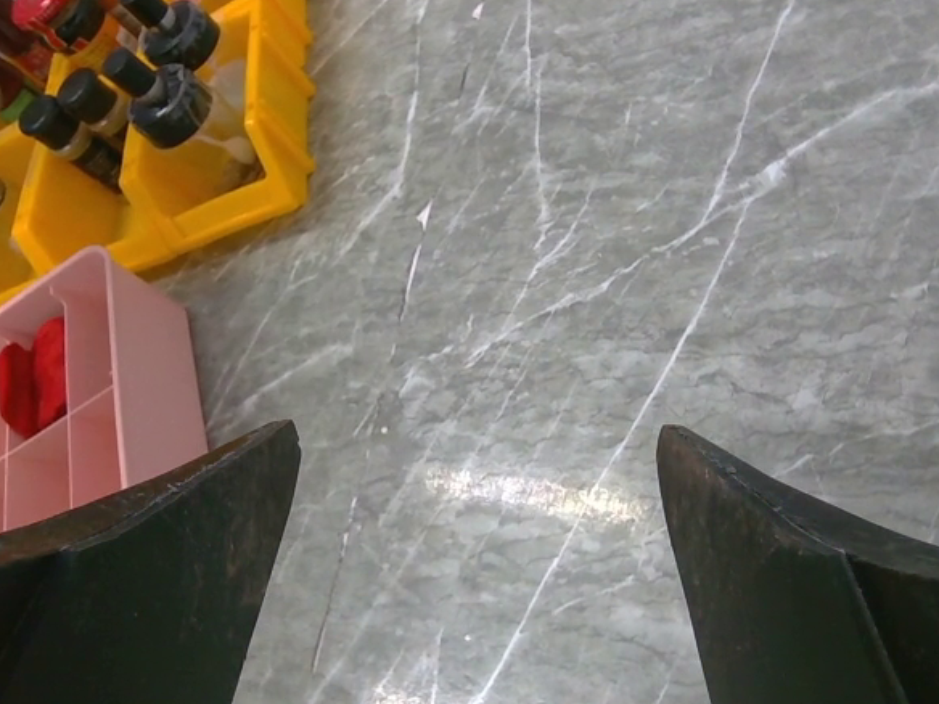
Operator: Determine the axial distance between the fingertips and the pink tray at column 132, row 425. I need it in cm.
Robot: Roughly 13.5 cm
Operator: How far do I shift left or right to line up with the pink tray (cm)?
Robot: 22.0 cm to the left
